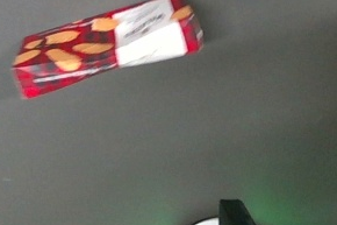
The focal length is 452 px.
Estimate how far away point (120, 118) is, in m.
0.645
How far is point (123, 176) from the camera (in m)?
0.683
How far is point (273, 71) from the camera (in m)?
0.620
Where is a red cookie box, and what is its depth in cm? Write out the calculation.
Position in the image: (106, 45)
Edges: (14, 71), (197, 19)
Size in the image = √((197 − 14)² + (71 − 19)²) = 190 px
Physical size ≈ 21.0 cm
Depth = focal length × physical size ÷ size in the image = 452 × 21.0 ÷ 190 = 50.0 cm
